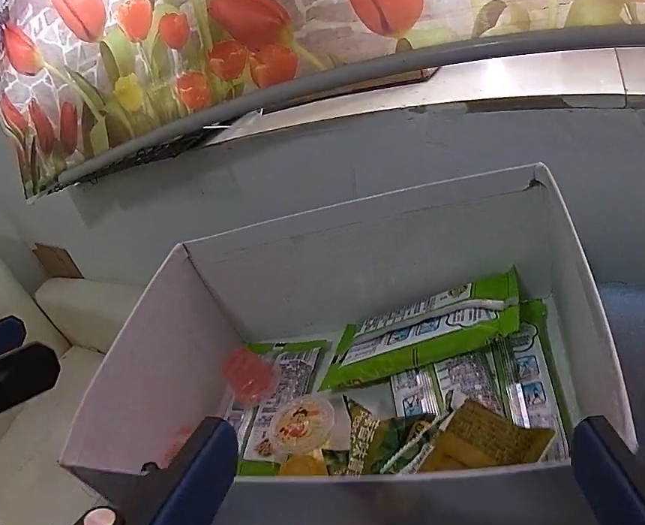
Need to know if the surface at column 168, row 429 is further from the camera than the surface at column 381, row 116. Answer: no
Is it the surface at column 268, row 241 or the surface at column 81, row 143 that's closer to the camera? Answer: surface at column 268, row 241
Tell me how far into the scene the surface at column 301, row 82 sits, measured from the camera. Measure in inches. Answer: 15.9
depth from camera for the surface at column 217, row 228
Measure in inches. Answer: 26.0
